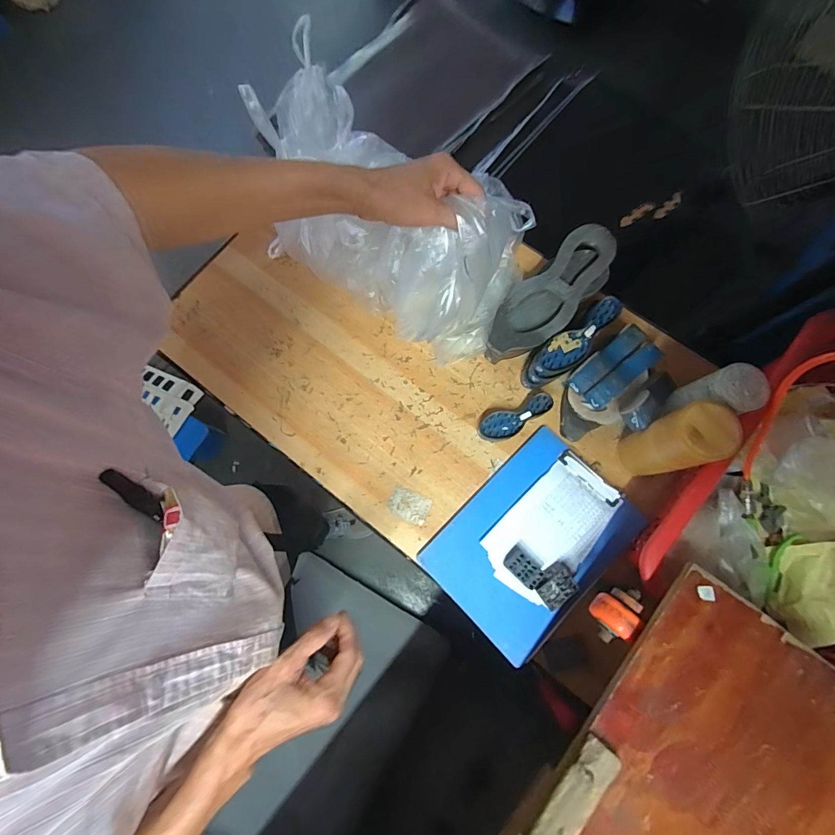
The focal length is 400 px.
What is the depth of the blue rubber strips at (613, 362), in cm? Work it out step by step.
Edges: (576, 395), (645, 334)
Physical span: about 14.6 cm
Span in the image = sqrt((645 - 576)^2 + (395 - 334)^2) = 92 px
Depth = focal length * physical span / span in the image = 400 * 14.6 / 92 = 63.5 cm
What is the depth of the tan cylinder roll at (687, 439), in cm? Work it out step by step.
Edges: (617, 454), (741, 424)
Physical span: about 18.7 cm
Span in the image = sqrt((741 - 617)^2 + (454 - 424)^2) = 128 px
Depth = focal length * physical span / span in the image = 400 * 18.7 / 128 = 58.4 cm
